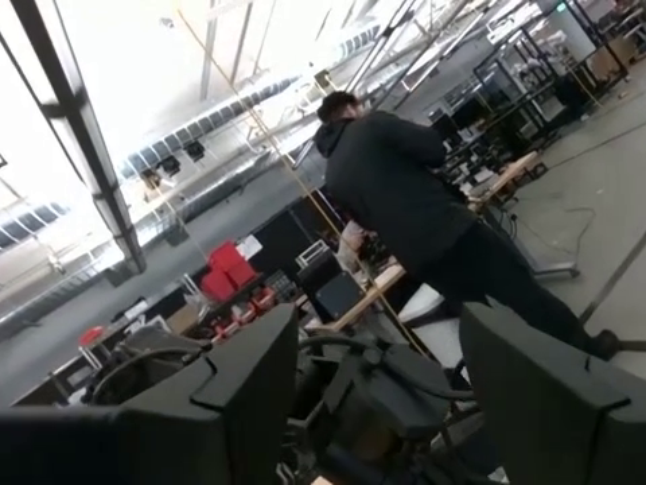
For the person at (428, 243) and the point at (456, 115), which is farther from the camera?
point at (456, 115)
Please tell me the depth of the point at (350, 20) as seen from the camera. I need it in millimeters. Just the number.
4883
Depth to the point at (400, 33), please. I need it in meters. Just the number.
5.023
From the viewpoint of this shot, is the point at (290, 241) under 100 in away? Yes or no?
no
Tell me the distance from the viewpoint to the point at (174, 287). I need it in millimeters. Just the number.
4695
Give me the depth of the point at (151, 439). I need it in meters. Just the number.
0.040
